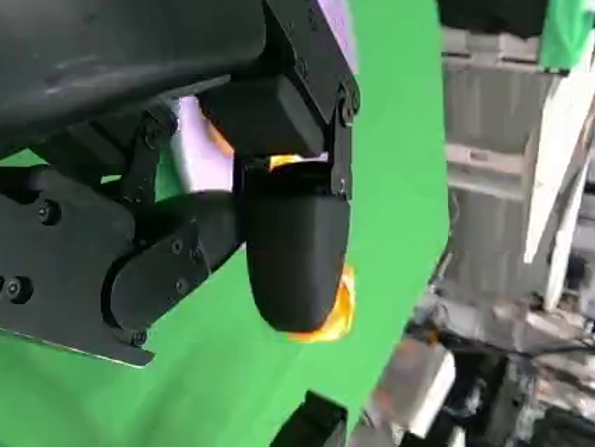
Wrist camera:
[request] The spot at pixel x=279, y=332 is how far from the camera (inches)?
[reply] about 19.2 in
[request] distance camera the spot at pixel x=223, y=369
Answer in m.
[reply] about 0.426 m
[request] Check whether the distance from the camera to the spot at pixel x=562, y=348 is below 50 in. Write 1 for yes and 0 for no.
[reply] 0
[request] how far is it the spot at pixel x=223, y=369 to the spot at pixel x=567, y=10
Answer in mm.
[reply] about 897 mm
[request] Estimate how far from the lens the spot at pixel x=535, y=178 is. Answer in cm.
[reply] about 132.9 cm
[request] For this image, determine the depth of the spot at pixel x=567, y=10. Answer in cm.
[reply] about 96.5 cm
